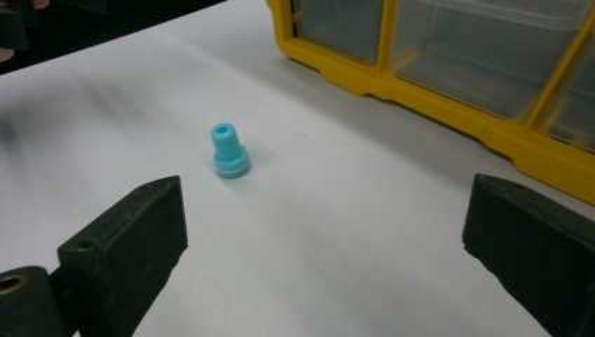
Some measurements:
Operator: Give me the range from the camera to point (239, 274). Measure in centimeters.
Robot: 17.4
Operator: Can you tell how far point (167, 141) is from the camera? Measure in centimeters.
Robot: 26.5
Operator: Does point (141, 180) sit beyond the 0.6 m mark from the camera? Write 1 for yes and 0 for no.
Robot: 0
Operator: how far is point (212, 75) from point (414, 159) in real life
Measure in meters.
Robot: 0.237
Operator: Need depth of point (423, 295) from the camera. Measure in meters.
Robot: 0.157
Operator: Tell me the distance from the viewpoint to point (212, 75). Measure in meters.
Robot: 0.342
